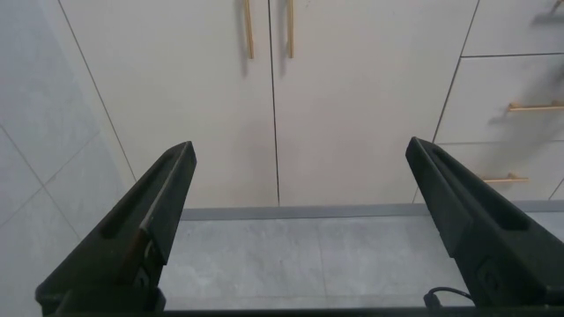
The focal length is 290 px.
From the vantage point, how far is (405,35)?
1.979ft

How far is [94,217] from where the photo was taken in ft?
2.234

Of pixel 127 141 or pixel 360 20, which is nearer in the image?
pixel 360 20

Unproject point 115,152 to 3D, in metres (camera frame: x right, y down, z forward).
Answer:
(-0.438, -0.023, 0.755)

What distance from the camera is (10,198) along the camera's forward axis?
18.04 inches

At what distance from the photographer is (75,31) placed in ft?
1.882

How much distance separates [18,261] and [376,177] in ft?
2.705

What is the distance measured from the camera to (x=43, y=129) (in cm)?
53.2

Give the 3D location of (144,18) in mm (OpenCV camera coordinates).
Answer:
(-271, -285, 565)

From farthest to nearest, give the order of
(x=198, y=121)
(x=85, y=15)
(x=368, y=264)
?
1. (x=368, y=264)
2. (x=198, y=121)
3. (x=85, y=15)

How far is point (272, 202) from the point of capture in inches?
35.81

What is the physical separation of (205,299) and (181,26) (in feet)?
2.291

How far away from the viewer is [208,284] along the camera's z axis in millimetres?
835

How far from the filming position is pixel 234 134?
74.4 cm

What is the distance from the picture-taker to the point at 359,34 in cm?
60.0

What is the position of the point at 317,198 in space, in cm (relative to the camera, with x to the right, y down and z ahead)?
(11.4, 11.7, 90.4)

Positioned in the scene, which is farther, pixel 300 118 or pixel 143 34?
pixel 300 118

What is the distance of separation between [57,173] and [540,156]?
122.6 centimetres

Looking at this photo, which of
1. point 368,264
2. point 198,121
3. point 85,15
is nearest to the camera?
point 85,15

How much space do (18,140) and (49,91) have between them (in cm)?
12.5

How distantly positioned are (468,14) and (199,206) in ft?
2.769

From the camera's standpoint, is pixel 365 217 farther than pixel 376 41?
Yes

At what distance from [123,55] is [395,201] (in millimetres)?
847
